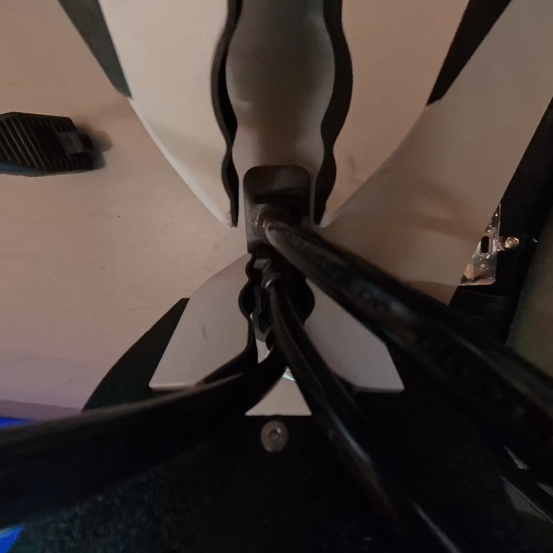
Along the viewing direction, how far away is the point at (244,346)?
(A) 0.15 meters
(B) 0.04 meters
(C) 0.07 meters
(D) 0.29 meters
(C)

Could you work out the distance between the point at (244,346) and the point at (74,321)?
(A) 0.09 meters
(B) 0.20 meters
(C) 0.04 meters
(B)

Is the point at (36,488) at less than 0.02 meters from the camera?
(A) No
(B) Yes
(A)

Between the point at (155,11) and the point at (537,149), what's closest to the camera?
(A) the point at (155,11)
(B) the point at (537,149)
(A)

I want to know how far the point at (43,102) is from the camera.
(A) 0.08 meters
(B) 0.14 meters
(B)

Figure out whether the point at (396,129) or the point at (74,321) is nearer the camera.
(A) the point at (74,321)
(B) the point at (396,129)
(B)

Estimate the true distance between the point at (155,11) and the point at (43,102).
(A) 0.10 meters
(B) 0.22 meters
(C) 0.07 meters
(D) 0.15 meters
(D)

